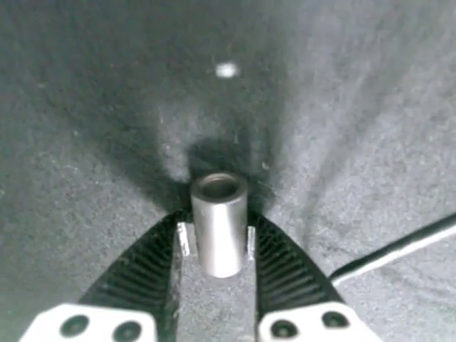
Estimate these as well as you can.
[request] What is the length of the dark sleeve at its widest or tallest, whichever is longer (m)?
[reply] 0.041
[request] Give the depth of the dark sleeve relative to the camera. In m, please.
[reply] 0.111
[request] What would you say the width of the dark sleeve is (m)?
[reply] 0.020
